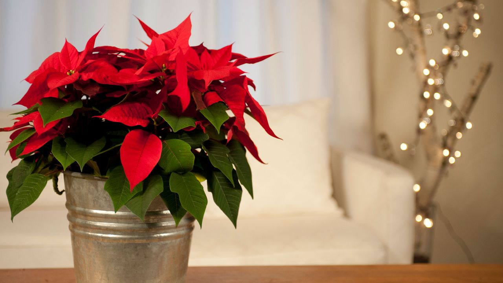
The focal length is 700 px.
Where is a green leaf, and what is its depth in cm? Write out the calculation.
Pixel: (241, 164)
Edges: (232, 139), (252, 198)
Size in the image = sqrt((252 - 232)**2 + (198 - 139)**2) = 62 px
True size ~ 10.2 cm
Depth = focal length * true size / size in the image = 700 * 10.2 / 62 = 115.2 cm
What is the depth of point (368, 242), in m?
2.226
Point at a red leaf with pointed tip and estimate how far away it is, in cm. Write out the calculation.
Pixel: (140, 155)
Edges: (131, 191), (145, 131)
Size in the image = sqrt((145 - 131)**2 + (191 - 131)**2) = 62 px
True size ~ 8.8 cm
Depth = focal length * true size / size in the image = 700 * 8.8 / 62 = 99.4 cm
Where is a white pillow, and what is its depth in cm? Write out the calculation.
Pixel: (289, 164)
Edges: (267, 215), (314, 100)
Size in the image = sqrt((314 - 267)**2 + (215 - 100)**2) = 124 px
True size ~ 47.1 cm
Depth = focal length * true size / size in the image = 700 * 47.1 / 124 = 265.9 cm
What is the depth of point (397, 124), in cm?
355.2
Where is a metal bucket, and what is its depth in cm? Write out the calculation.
Pixel: (122, 238)
Edges: (66, 207), (186, 269)
Size in the image = sqrt((186 - 66)**2 + (269 - 207)**2) = 135 px
True size ~ 20.7 cm
Depth = focal length * true size / size in the image = 700 * 20.7 / 135 = 107.3 cm
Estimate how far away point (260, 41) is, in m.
3.306
